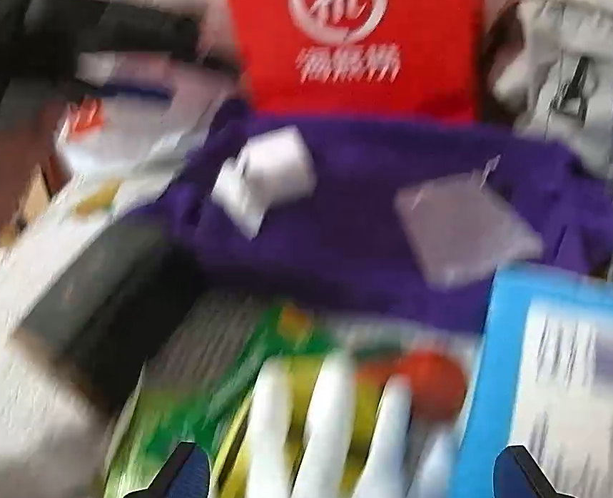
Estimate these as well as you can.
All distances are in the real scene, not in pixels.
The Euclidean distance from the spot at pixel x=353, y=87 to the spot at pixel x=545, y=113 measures 7 in.
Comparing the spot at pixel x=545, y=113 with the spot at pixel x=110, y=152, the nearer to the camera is the spot at pixel x=545, y=113.
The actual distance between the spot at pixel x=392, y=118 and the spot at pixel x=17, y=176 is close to 13 in.
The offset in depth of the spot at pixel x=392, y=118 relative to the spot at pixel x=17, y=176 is 9 in.
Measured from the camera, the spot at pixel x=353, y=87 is 16 in away.
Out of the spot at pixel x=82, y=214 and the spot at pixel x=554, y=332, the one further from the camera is the spot at pixel x=82, y=214.
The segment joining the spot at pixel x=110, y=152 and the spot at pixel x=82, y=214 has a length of 3 in.
